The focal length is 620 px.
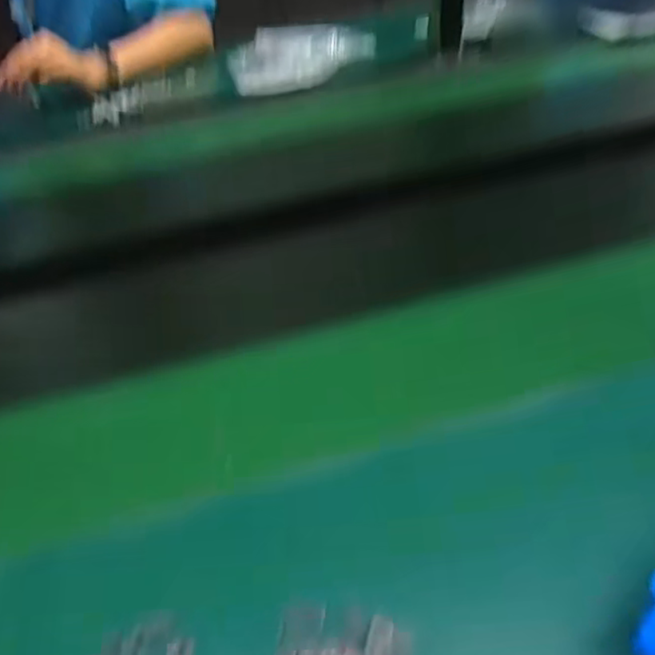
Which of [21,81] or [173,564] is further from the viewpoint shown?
[21,81]

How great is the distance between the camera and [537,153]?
67.9 centimetres

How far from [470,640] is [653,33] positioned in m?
0.988

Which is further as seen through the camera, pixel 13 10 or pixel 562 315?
pixel 13 10

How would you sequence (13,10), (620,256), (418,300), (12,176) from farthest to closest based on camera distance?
(13,10)
(12,176)
(418,300)
(620,256)

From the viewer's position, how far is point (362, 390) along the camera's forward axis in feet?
1.800

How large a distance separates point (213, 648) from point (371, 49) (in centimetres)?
91.7

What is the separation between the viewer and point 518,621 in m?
0.356

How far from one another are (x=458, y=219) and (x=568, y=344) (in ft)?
0.624

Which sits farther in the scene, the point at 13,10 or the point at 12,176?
the point at 13,10

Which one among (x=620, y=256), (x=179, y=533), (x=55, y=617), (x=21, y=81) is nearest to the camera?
(x=55, y=617)

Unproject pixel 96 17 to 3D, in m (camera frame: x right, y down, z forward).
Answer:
(-0.405, -0.543, 1.091)

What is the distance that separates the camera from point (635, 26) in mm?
965

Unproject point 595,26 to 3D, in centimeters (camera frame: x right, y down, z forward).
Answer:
(42.8, -48.0, 99.6)

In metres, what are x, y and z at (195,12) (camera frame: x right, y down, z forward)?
(-0.222, -0.529, 1.046)

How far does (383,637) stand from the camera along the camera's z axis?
1.013ft

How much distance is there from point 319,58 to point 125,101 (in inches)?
11.64

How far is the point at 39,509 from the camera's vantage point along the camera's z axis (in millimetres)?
403

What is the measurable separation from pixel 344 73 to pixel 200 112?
0.221 metres

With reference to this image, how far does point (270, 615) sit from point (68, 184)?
674 mm

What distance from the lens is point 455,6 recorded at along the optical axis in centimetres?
88.8

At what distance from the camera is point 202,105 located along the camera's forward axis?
2.944ft

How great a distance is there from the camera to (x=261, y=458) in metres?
0.449
